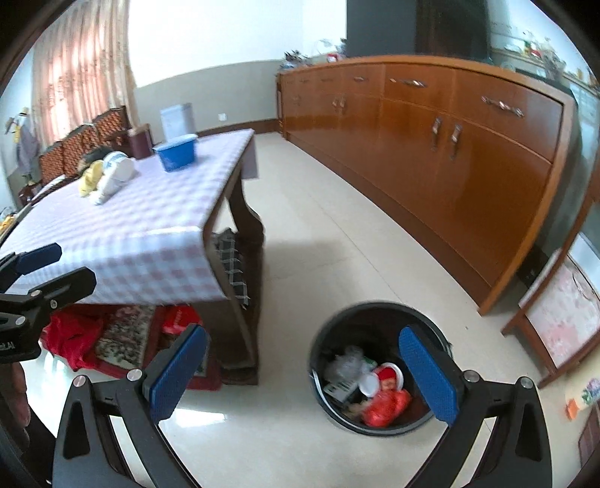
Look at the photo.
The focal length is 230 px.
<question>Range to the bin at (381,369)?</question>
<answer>43.1 centimeters</answer>
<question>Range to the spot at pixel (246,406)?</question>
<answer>46.0 centimeters</answer>
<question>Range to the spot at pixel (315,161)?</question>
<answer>162.8 centimeters</answer>
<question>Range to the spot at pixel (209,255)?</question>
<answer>22.3 centimeters</answer>
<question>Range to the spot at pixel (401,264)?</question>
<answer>80.9 centimeters</answer>
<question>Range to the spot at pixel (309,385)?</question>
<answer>50.4 centimeters</answer>
